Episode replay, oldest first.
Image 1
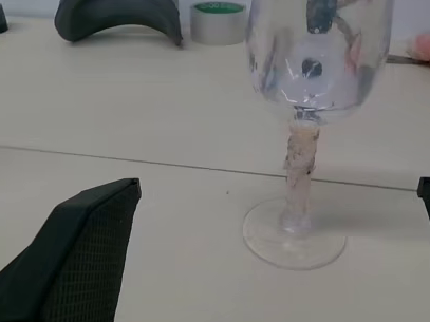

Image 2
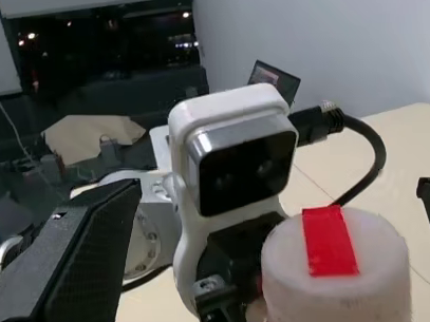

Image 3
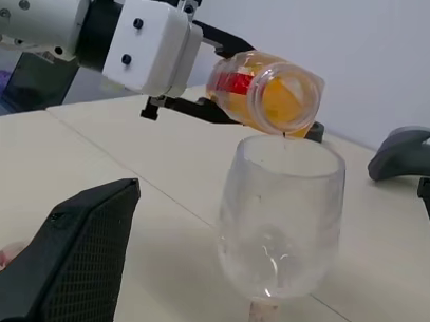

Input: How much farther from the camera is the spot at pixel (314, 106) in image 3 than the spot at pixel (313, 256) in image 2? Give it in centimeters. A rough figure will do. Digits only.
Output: 14
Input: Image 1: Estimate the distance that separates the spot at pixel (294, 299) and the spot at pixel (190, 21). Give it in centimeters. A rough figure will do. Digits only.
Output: 50
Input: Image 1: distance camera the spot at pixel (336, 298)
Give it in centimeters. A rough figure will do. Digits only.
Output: 22
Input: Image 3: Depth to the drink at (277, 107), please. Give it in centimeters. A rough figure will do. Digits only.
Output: 23
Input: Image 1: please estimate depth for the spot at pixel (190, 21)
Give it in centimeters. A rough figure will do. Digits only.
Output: 63
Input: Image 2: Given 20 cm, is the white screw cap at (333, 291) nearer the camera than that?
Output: yes
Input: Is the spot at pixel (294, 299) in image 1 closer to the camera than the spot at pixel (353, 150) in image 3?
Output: yes
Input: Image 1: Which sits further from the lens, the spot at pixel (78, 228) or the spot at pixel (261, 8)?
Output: spot at pixel (261, 8)
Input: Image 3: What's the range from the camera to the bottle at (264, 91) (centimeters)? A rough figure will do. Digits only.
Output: 23
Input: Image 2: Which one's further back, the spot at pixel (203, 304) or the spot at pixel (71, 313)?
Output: spot at pixel (203, 304)
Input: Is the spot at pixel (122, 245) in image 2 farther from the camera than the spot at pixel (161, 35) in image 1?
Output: no
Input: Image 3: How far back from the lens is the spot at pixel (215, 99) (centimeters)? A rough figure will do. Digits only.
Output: 28
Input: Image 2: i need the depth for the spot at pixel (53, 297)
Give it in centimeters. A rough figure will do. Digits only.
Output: 6
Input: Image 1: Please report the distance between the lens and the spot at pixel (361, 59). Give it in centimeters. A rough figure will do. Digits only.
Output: 19
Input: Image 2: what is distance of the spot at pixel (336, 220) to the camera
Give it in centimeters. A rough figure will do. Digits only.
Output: 11
